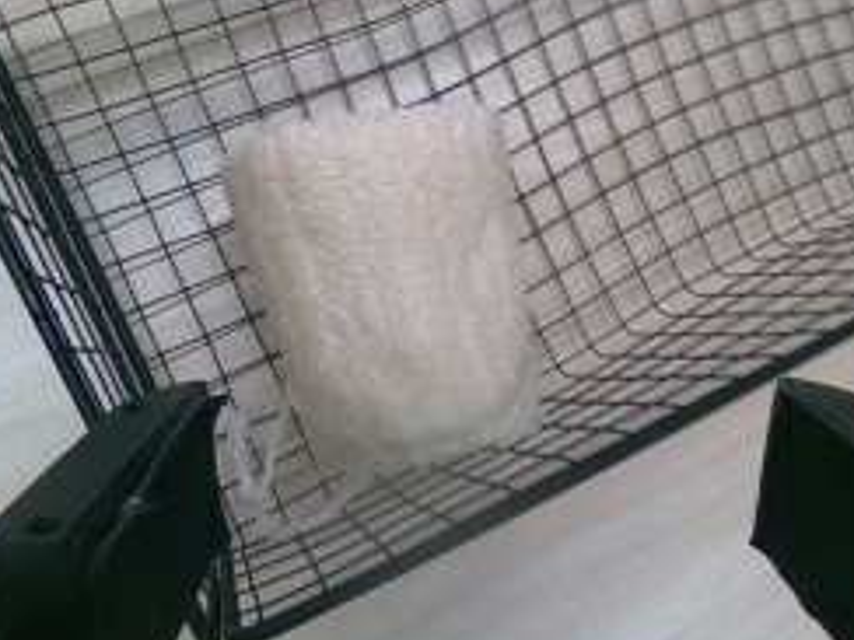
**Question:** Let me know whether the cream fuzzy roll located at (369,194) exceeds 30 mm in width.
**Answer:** Yep

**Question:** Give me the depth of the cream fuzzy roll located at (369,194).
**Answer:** ~15.0 cm

